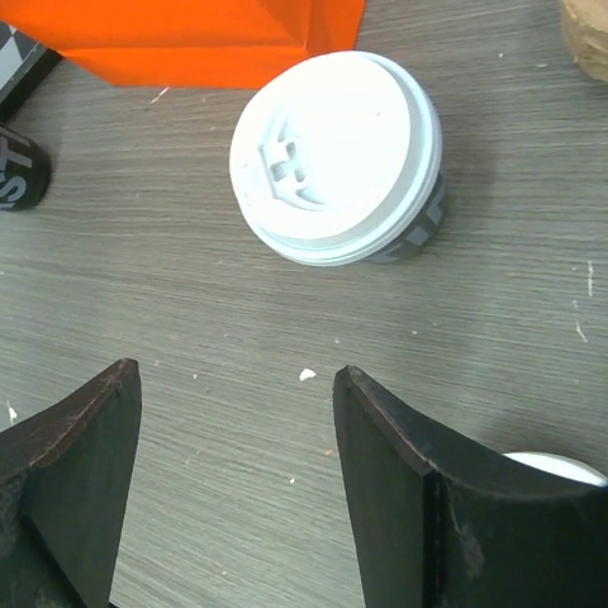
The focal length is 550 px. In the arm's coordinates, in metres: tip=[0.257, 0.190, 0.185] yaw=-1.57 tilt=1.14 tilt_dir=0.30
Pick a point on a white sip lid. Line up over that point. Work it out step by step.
White sip lid: at (337, 145)
Going straight down, the gripper lands at: (412, 393)
Gap right in the image ≈ 0.005 m (as if seen from straight overhead; perspective puts the point's pixel left of the landing spot)
Gap up in the image ≈ 0.095 m
Image right, in the arm's axes = (cos(yaw), sin(yaw)) = (cos(-1.57), sin(-1.57)) = (0.001, -1.000)
Image up, in the arm's axes = (-sin(yaw), cos(yaw)) = (1.000, 0.001)
Move = gap right · image right + gap up · image up = 0.005 · (0.001, -1.000) + 0.095 · (1.000, 0.001) = (0.095, -0.005) m
Target = tip + move = (0.257, 0.190) + (0.095, -0.005) = (0.352, 0.185) m
Distance to move = √(0.095² + (-0.005)²) = 0.095 m
Lined up already (within 0.02 m)? 0.095 ≥ 0.02, so no
